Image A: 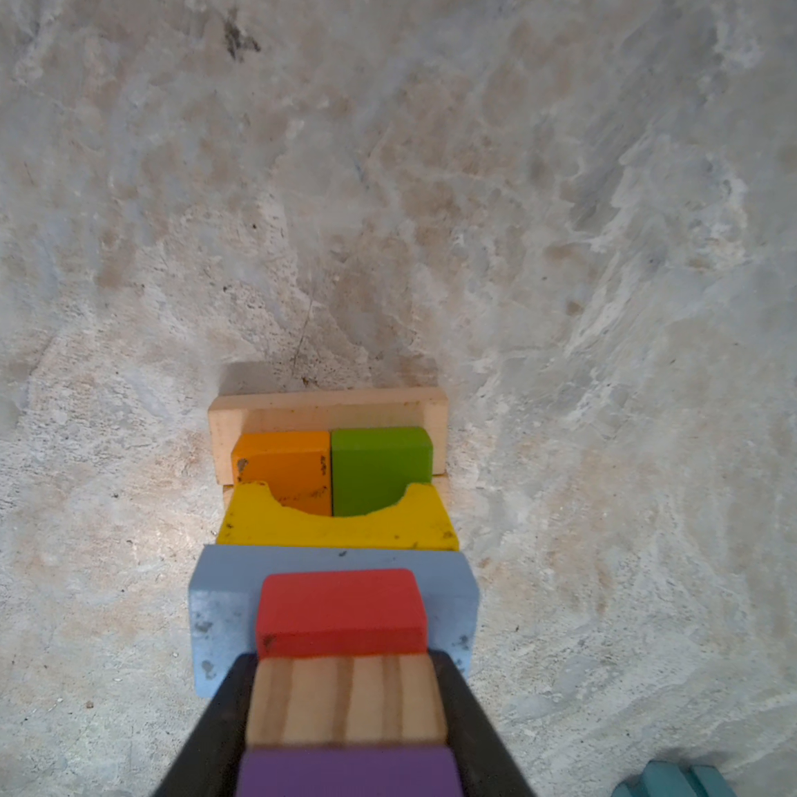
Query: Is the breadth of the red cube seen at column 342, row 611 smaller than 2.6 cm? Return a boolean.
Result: True
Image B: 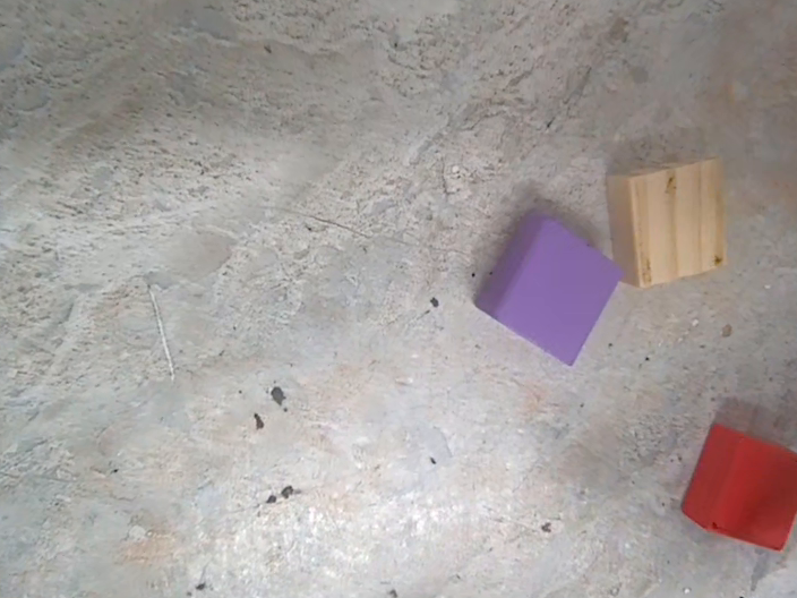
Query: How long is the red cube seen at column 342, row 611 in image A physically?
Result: Roughly 3.0 cm
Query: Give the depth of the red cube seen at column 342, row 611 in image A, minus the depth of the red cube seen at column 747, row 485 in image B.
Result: -15.5 cm
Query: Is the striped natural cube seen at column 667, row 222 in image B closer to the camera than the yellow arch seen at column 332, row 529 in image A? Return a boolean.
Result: False
